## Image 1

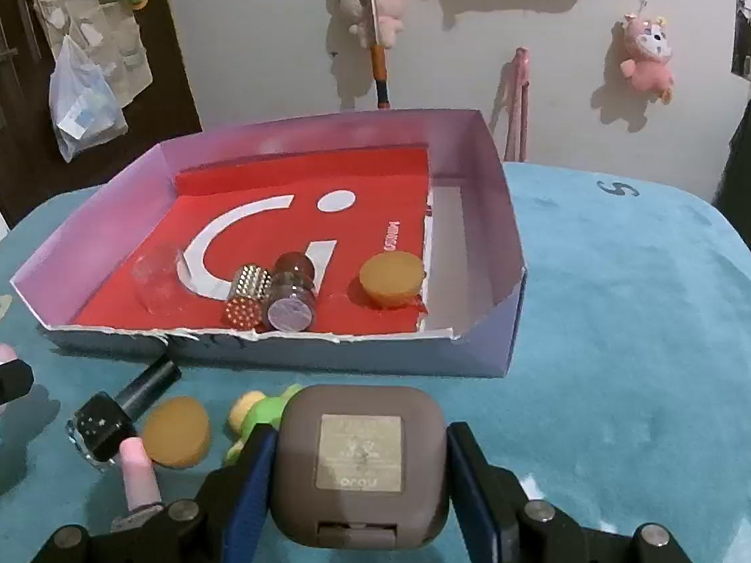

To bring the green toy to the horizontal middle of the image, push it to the right.
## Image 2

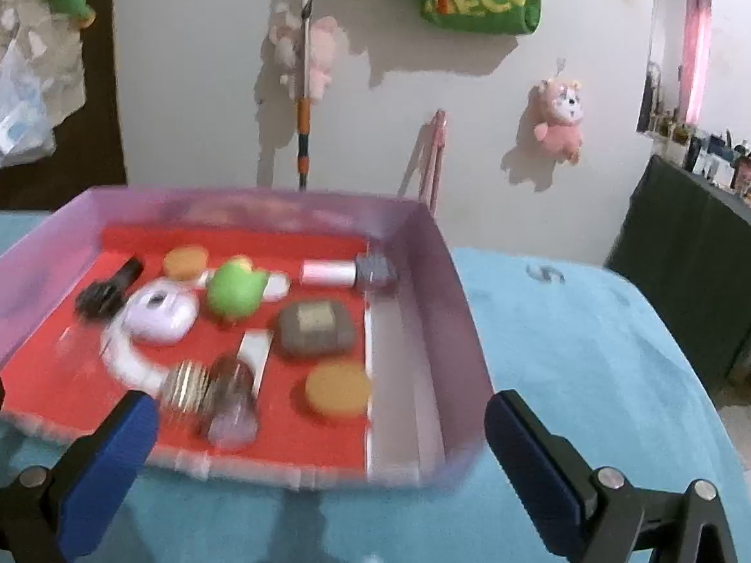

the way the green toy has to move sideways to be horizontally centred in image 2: right.
